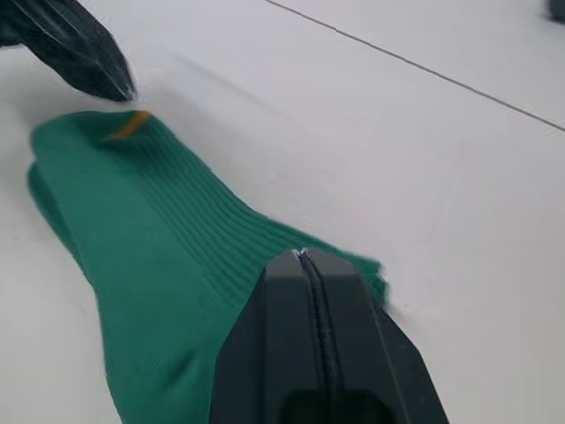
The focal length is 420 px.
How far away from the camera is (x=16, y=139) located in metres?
0.21

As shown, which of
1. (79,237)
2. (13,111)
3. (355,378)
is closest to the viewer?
(355,378)

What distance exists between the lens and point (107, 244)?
0.540 ft

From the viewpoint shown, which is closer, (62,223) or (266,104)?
(62,223)

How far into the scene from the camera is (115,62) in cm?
18.7

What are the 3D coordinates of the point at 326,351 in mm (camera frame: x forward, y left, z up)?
(63, -7, -21)

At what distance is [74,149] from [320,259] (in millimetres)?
168

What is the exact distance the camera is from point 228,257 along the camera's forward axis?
152 millimetres

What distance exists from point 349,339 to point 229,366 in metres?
0.02

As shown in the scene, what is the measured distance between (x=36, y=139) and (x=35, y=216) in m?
0.05

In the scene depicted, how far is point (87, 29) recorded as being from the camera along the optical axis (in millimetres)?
183

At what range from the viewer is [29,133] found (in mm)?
213

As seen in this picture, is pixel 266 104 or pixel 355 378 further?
pixel 266 104

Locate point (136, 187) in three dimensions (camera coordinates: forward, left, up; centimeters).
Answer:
(18.5, 6.5, 1.1)

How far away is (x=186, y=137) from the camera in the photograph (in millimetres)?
222

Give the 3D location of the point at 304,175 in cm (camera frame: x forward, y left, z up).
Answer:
(20.4, -1.0, 1.8)

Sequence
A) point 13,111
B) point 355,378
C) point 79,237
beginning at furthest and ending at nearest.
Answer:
point 13,111 → point 79,237 → point 355,378

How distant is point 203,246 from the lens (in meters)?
0.16

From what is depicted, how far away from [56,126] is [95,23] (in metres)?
0.06

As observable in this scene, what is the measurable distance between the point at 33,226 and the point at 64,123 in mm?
66

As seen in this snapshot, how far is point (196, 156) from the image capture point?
0.20 metres

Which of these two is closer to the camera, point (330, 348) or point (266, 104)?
point (330, 348)
